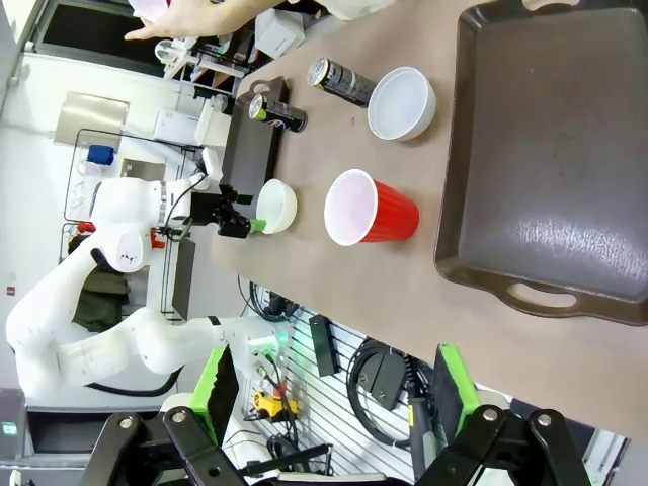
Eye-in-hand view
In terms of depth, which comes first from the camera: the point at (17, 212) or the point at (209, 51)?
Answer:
point at (209, 51)
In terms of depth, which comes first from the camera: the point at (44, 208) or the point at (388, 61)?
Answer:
point at (388, 61)
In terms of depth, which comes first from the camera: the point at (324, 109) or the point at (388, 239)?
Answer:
point at (388, 239)
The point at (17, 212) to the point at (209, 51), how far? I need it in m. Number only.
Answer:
2.73
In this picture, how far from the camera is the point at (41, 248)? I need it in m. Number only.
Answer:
3.22
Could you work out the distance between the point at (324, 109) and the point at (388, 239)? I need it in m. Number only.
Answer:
0.35
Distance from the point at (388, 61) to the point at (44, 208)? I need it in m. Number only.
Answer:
4.06
